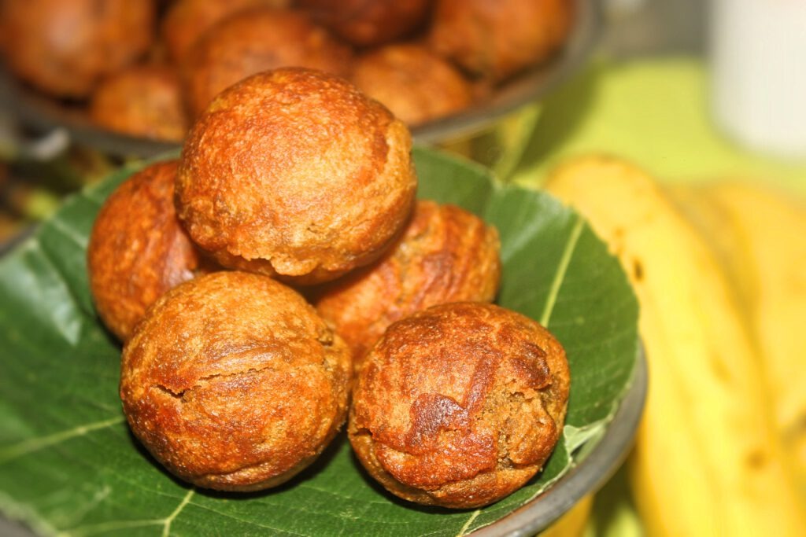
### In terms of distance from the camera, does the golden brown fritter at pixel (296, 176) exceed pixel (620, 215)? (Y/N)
N

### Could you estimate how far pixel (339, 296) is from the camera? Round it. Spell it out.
thirty-four centimetres

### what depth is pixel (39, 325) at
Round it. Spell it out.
thirty-nine centimetres

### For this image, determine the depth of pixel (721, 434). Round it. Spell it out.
thirty-seven centimetres

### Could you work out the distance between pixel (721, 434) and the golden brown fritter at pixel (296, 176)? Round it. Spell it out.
fourteen centimetres

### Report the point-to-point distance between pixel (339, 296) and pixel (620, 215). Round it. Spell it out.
ten centimetres

